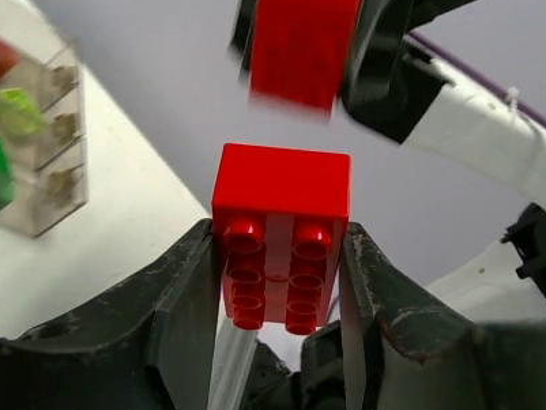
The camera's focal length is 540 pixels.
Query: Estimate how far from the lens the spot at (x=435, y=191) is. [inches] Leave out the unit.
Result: 30.7
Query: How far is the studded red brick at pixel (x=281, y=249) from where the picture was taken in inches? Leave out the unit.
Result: 5.2
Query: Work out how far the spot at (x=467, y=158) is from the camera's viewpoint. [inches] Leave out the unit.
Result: 15.2
